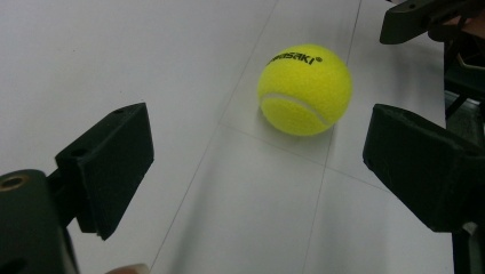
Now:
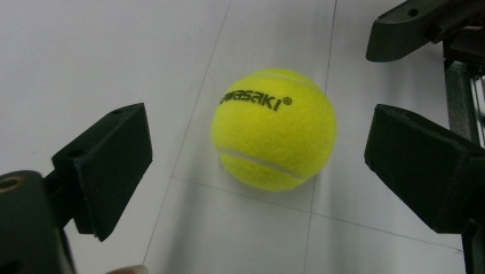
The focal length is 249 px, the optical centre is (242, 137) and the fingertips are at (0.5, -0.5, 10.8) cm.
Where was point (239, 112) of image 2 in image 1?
[283, 65]
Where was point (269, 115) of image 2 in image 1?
[305, 67]
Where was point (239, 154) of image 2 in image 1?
[280, 94]
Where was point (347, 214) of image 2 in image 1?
[355, 170]
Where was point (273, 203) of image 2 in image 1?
[296, 154]
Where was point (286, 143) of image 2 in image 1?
[316, 86]
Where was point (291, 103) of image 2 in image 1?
[321, 61]
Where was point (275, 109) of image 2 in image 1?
[309, 63]
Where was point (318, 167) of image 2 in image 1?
[336, 113]
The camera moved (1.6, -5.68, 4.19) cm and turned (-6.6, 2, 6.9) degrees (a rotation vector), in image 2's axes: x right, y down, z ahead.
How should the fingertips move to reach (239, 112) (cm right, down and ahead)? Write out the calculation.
Same point in image 1: (283, 65)
Lens distortion: small
Without the rotation = (283, 65) rotated by (6.6, -2, -6.9) degrees = (265, 29)
Shift in y = 29 - 112 = -83 px
Pixels from centre = 29 - 137 = -108 px
Depth = (focal length · move down - pixels from centre · move ahead) / shift = (249 · (-5.68) - (-108) · 4.19) / (-83) = (-1414.32 - (-452.52)) / (-83) = -961.8 / (-83) = 11.6 cm
Right of the camera = (x - centre x) · depth / focal length = (239 - 242) · 11.6 / 249 = -0.1 cm
Down from the camera = (y - centre y) · depth / focal length = (112 - 137) · 11.6 / 249 = -1.2 cm
From the fingertips = (right, down, depth) - fingertips = (-0.1, -1.2, 11.6) - (0.5, -0.5, 10.8) = (-0.6, -0.7, 0.8) cm
If I closed now, would that point be between the fingertips? maybe
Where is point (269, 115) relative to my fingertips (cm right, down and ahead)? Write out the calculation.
Same point in image 1: (305, 67)
Lens distortion: small
Without the rotation = (305, 67) rotated by (6.6, -2, -6.9) degrees = (287, 29)
Shift in y = 29 - 115 = -86 px
Pixels from centre = 29 - 137 = -108 px
Depth = (focal length · move down - pixels from centre · move ahead) / shift = (249 · (-5.68) - (-108) · 4.19) / (-86) = (-1414.32 - (-452.52)) / (-86) = -961.8 / (-86) = 11.2 cm
Right of the camera = (x - centre x) · depth / focal length = (269 - 242) · 11.2 / 249 = 1.2 cm
Down from the camera = (y - centre y) · depth / focal length = (115 - 137) · 11.2 / 249 = -1.0 cm
From the fingertips = (right, down, depth) - fingertips = (1.2, -1.0, 11.2) - (0.5, -0.5, 10.8) = (0.7, -0.5, 0.4) cm
If I closed now, would that point be between the fingertips? yes
